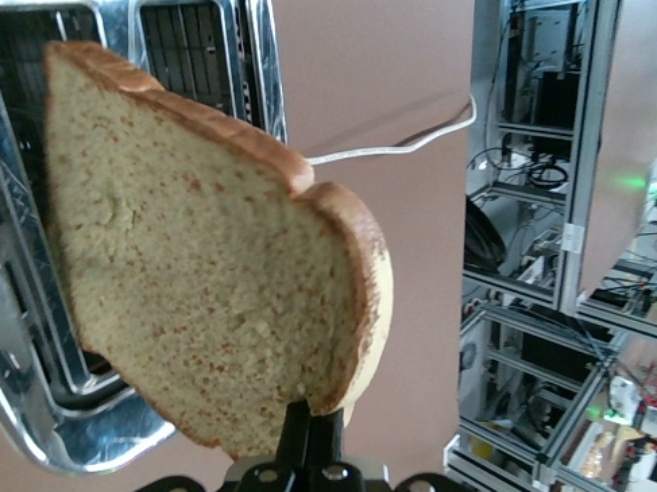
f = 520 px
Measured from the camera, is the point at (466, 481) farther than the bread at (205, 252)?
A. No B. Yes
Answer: B
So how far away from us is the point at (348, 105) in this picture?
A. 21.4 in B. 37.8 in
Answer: A
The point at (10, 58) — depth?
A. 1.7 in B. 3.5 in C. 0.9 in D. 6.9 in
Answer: D
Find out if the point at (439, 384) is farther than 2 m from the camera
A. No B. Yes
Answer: A
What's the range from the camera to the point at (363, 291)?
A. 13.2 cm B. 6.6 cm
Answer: A
